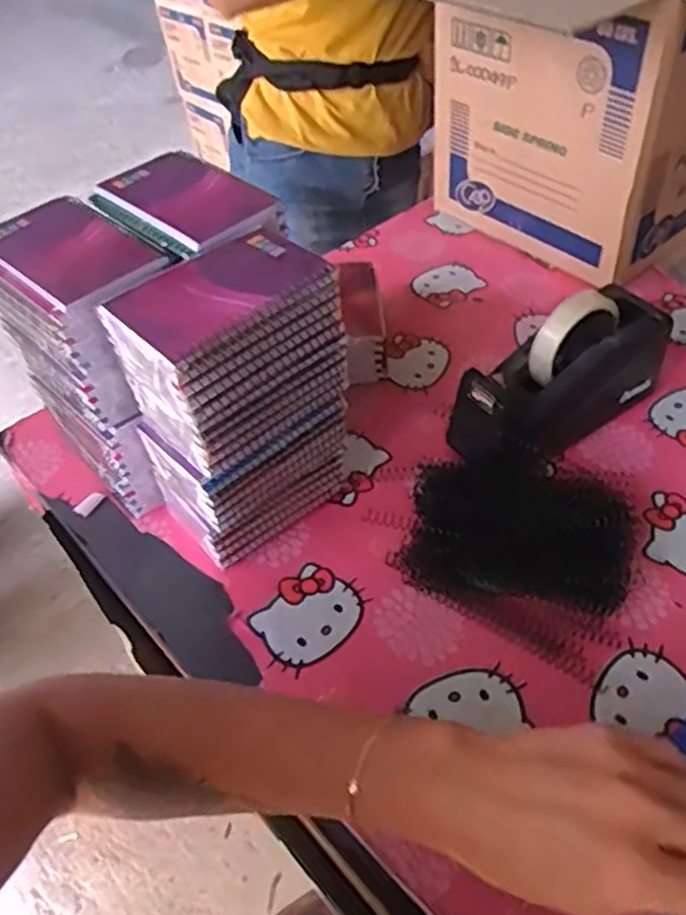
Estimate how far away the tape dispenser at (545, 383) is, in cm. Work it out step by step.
Edge pixels: (458, 456), (660, 310)
Real size ≈ 21.7 cm
Size in pixels = √((660 − 458)² + (456 − 310)²) = 249 px
Focal length ≈ 720 px
Depth = focal length × real size / size in pixels = 720 × 21.7 / 249 = 62.7 cm
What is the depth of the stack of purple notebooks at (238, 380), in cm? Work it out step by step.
Edge pixels: (190, 259), (293, 524)
Real size ≈ 21.5 cm
Size in pixels = √((293 − 190)² + (524 − 259)²) = 284 px
Depth = focal length × real size / size in pixels = 720 × 21.5 / 284 = 54.5 cm
